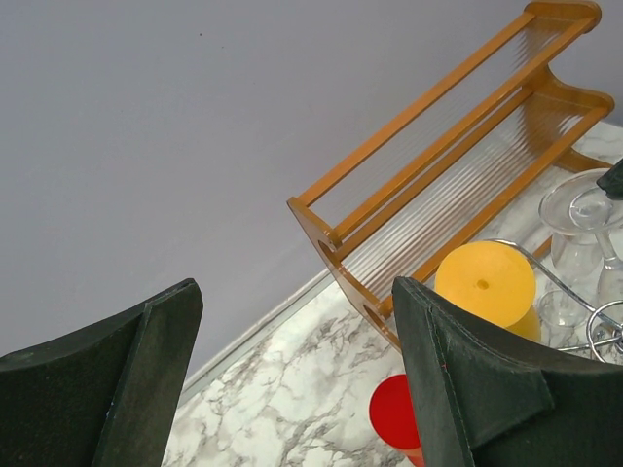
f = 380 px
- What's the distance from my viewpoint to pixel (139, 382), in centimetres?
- Close to 9.6cm.
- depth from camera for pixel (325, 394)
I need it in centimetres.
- Roughly 64.5cm.
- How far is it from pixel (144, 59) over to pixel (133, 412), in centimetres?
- I get 46.6cm.
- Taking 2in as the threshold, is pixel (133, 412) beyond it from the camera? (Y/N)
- Y
